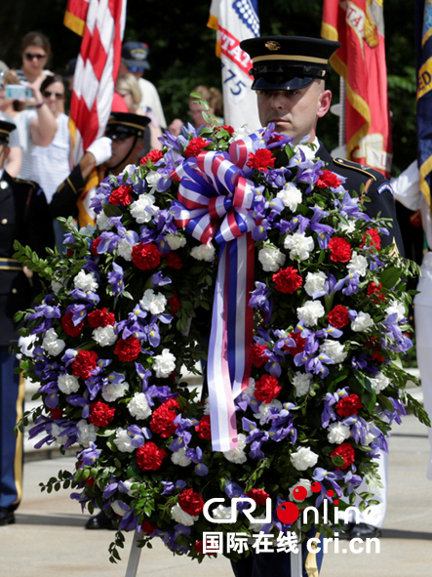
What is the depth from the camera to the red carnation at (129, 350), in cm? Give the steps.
Edges: (114, 349), (141, 349)
Physical span parallel to the image plane ~ 8.6 cm
Span in pixels = 141 - 114 = 27 px
Focal length ~ 2550 px
Depth = focal length * physical span / span in pixels = 2550 * 8.6 / 27 = 812.2 cm
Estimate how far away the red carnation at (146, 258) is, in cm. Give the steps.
Edges: (131, 255), (161, 255)
Physical span parallel to the image plane ~ 9.5 cm
Span in pixels = 161 - 131 = 30 px
Depth = focal length * physical span / span in pixels = 2550 * 9.5 / 30 = 807.5 cm
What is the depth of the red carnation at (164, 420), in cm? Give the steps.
Edges: (166, 399), (166, 438)
Physical span parallel to the image plane ~ 12.2 cm
Span in pixels = 438 - 399 = 39 px
Depth = focal length * physical span / span in pixels = 2550 * 12.2 / 39 = 797.7 cm
